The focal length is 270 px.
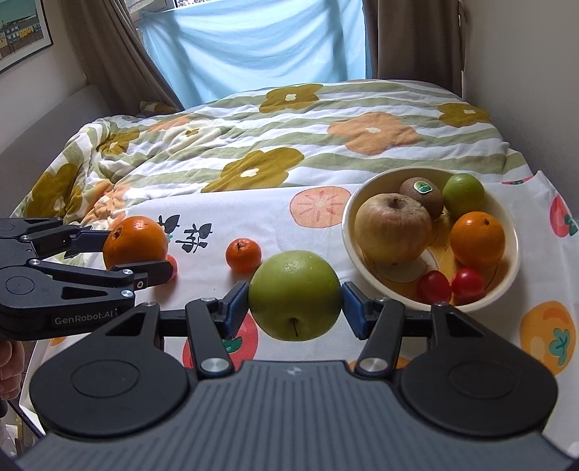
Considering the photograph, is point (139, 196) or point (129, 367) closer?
point (129, 367)

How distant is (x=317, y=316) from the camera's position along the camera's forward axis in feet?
0.40

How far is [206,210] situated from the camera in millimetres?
383

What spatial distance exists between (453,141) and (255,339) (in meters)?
0.80

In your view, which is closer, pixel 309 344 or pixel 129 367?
pixel 129 367

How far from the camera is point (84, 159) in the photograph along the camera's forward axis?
829mm

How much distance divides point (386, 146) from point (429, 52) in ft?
2.88

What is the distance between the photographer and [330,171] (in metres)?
0.69

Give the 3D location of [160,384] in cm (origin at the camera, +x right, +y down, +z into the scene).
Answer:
(-2.9, 3.5, 4.6)

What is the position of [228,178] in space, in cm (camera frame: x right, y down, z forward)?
(-18.4, -13.1, 76.4)

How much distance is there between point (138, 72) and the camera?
4.223 ft

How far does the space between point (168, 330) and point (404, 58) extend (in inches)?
59.78

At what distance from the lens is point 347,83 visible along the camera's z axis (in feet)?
3.54

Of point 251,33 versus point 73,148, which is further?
point 251,33

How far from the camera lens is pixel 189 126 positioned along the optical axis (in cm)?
106.6

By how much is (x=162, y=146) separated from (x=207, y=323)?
1120 millimetres

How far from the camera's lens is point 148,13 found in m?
1.08
